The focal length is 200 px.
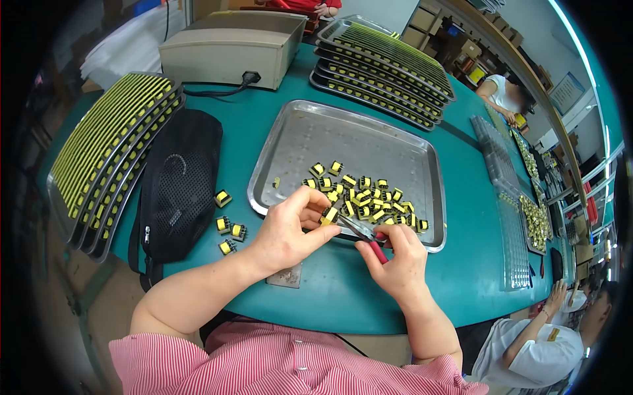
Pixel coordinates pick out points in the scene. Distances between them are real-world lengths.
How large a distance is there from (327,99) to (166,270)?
50.3 centimetres

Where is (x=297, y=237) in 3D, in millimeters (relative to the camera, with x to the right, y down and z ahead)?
(-25, 39, 212)

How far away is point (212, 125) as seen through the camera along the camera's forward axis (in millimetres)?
311

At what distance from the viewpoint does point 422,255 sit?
0.755 ft

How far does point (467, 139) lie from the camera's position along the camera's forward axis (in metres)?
0.569

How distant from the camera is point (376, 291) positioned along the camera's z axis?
0.979ft

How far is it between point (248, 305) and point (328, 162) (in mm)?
283

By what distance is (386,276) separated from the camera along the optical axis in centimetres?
23.3

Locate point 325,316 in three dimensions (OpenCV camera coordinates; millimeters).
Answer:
(6, 175, 269)

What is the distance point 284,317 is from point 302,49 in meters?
0.751

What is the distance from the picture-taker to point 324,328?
0.856 ft

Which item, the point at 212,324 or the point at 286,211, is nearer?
the point at 286,211

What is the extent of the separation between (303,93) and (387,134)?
23.1 cm

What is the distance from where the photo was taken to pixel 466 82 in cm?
178.3

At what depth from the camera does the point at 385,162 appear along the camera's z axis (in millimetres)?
415

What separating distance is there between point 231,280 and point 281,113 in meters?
0.322

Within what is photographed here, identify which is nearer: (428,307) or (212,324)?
(428,307)

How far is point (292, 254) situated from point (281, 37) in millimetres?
429

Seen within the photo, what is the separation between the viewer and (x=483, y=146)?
22.36 inches

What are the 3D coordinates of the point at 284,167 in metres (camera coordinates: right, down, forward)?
(-0.066, -0.059, 0.352)
